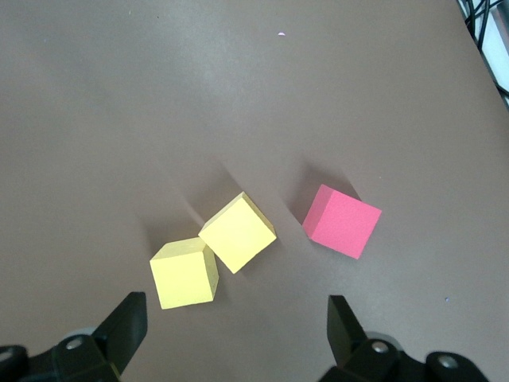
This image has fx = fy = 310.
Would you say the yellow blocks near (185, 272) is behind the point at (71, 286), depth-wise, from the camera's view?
nope
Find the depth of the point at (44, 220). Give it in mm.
394
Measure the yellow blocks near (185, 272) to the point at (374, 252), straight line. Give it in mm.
243
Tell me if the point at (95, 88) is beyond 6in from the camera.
yep
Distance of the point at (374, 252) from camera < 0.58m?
yep
